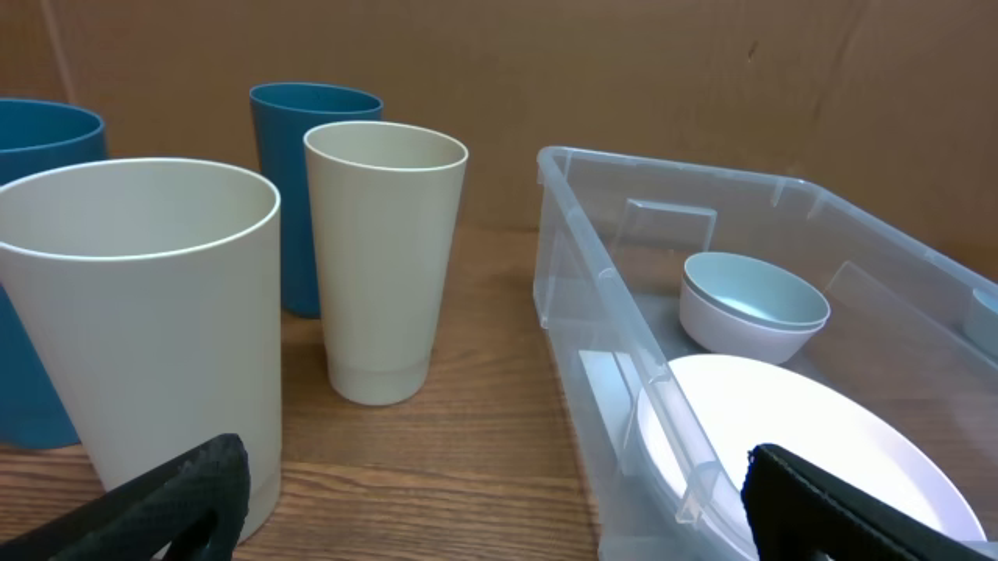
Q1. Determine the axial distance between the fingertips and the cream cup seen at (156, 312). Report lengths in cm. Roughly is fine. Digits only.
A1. 6

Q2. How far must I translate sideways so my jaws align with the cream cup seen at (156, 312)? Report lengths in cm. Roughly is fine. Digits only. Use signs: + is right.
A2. -11

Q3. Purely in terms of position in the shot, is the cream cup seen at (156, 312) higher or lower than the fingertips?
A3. higher

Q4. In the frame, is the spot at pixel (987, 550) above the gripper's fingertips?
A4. no

